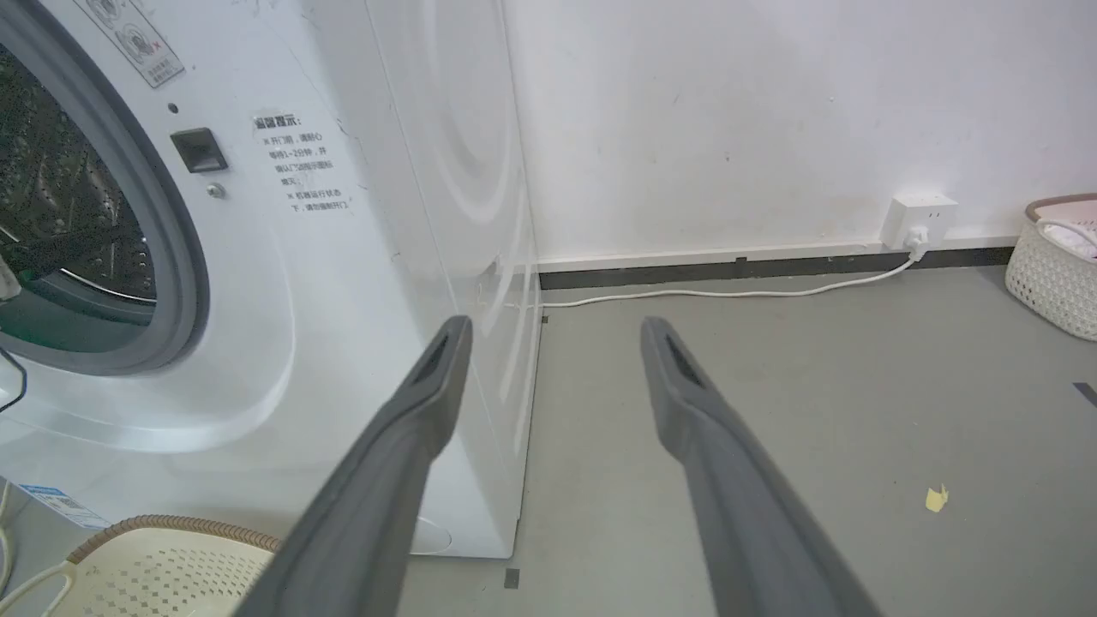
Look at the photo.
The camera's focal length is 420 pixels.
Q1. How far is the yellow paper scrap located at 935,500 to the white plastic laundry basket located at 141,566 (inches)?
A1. The yellow paper scrap located at 935,500 and the white plastic laundry basket located at 141,566 sit about 35.5 inches from each other.

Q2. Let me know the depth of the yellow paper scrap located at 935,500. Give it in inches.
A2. From where the picture was taken, the yellow paper scrap located at 935,500 is about 18.7 inches away.

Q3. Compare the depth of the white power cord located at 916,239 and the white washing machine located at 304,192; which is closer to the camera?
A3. Between the white power cord located at 916,239 and the white washing machine located at 304,192, the one that comes first in depth is the white washing machine.

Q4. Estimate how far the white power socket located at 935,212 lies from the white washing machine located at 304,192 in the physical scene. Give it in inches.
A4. Measured in 3D, the distance from the white washing machine located at 304,192 to the white power socket located at 935,212 is 37.3 inches.

